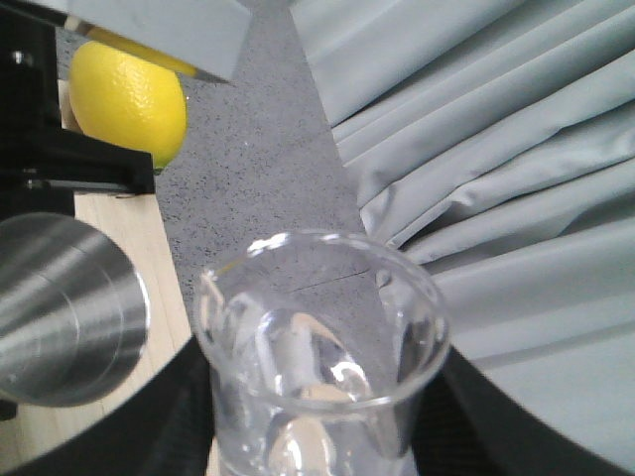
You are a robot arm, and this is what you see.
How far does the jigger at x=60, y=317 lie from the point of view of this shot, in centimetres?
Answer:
12.6cm
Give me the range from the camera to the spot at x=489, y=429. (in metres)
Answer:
0.073m
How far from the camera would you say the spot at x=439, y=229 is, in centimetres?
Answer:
58.3cm
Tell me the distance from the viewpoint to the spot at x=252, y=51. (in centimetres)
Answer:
55.8cm
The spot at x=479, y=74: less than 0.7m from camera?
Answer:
yes
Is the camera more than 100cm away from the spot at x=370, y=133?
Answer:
no
